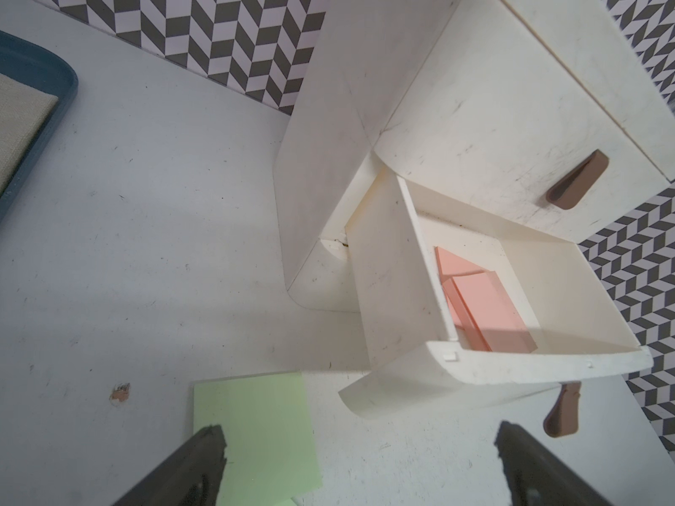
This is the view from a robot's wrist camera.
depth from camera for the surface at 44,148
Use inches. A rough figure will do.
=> approx. 9 in
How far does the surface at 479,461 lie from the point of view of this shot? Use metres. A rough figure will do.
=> approx. 0.26 m
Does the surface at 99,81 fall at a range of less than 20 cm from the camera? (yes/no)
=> no
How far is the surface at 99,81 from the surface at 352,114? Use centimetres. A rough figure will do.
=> approx. 29 cm
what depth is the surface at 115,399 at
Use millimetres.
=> approx. 171 mm
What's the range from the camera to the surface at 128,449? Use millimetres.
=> approx. 161 mm
